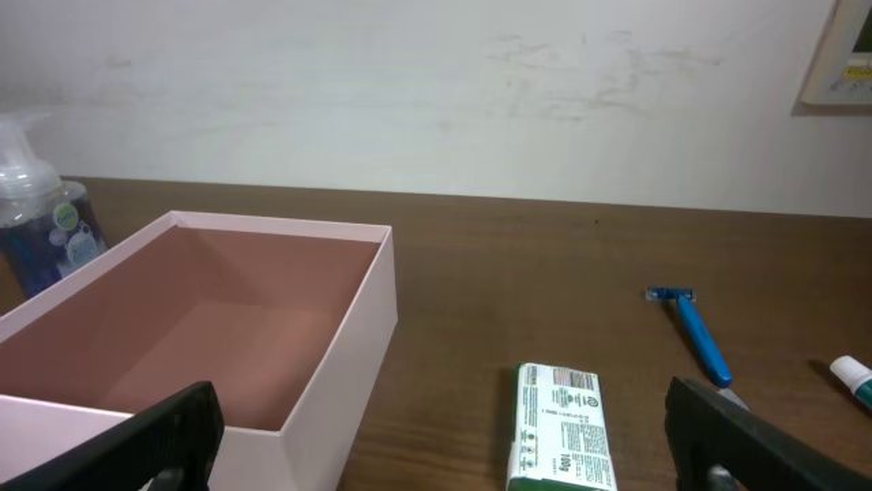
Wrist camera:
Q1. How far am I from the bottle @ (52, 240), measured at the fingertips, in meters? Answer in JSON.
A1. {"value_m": 0.430}

